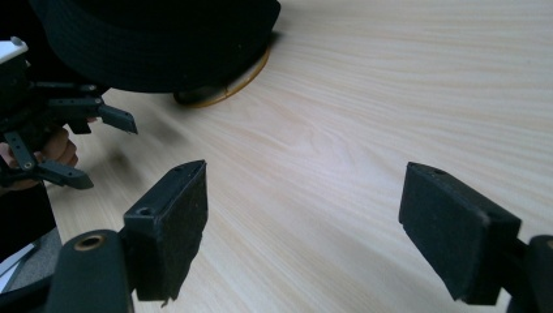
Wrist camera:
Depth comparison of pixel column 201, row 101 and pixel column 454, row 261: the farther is pixel column 201, row 101.
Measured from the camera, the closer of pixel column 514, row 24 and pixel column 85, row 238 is pixel column 85, row 238.
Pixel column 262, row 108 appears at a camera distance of 12.8 inches.
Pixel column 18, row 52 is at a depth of 9.9 inches.
